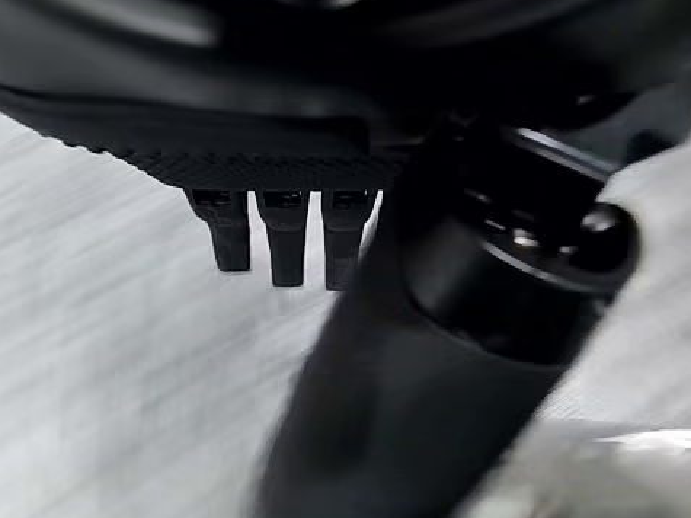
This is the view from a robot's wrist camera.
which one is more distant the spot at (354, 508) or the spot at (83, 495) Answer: spot at (83, 495)
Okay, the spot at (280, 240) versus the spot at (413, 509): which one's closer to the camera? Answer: spot at (413, 509)
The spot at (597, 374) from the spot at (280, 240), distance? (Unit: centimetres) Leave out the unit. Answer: 50.7
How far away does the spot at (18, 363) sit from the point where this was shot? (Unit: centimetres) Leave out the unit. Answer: 47.1
